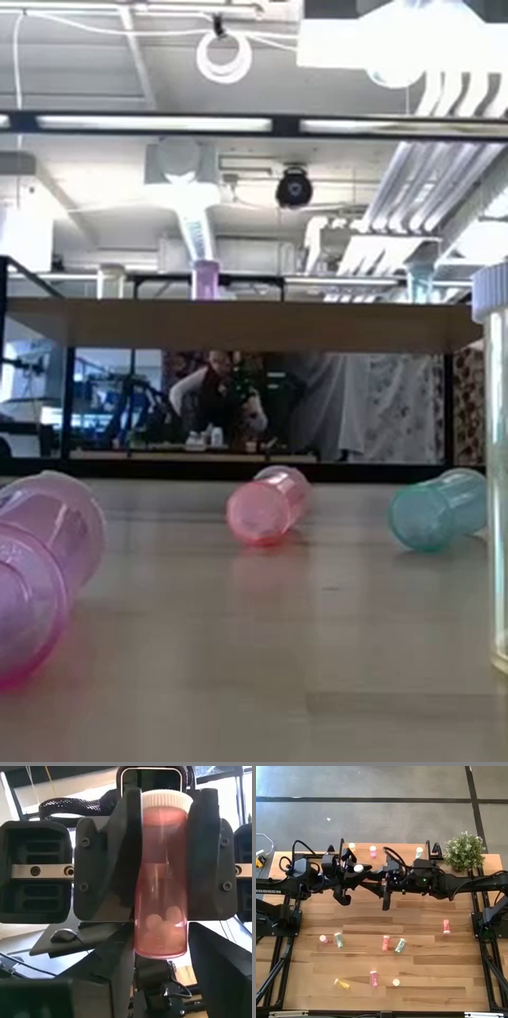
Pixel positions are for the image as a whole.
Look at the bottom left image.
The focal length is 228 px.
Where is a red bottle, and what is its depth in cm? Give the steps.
Position in the image: (159, 877)
Edges: (159, 959), (165, 789)
Span in pixels = √((165 − 159)² + (959 − 789)²) = 170 px
Physical span ≈ 7.5 cm
Distance = focal length × physical span / span in pixels = 228 × 7.5 / 170 = 10.1 cm
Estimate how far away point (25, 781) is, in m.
3.191
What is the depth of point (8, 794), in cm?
313.9
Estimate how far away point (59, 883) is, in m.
0.127
